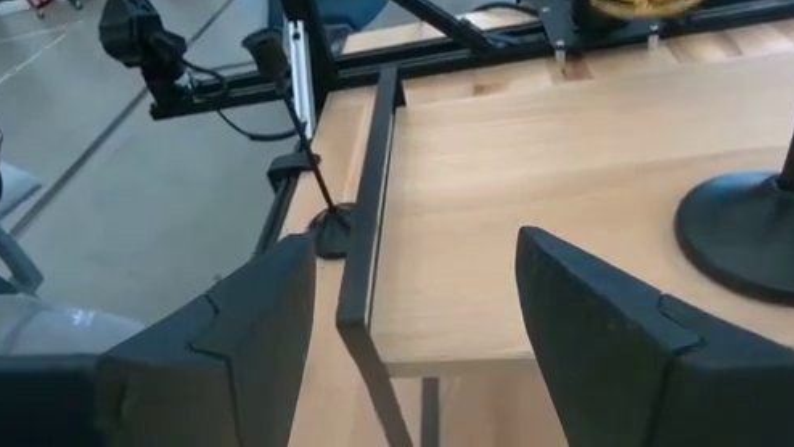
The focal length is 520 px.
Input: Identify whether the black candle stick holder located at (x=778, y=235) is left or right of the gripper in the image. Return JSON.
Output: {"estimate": "right"}
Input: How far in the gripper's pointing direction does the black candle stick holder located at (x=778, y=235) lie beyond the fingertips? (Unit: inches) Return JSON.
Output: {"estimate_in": 3.0}
